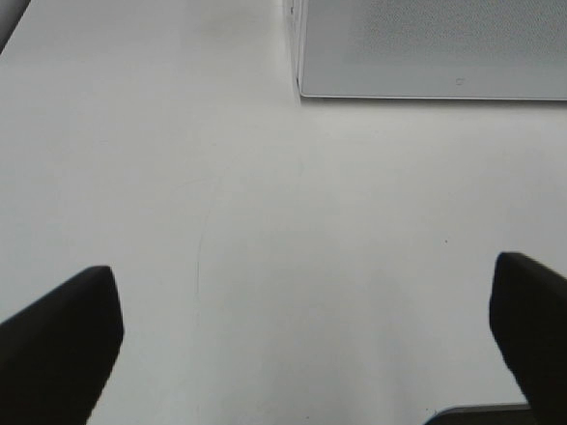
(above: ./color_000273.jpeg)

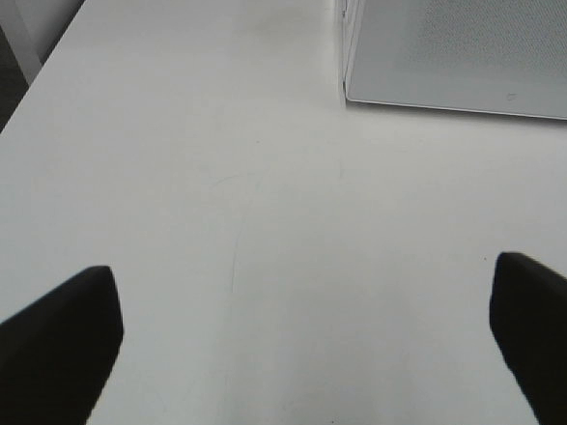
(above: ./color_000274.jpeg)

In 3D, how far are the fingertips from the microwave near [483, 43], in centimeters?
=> Something like 42.7cm.
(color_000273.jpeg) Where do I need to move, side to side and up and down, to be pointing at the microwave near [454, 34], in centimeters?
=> Just 15.4cm right and 4.4cm up.
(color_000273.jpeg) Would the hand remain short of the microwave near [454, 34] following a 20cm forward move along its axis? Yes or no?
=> yes
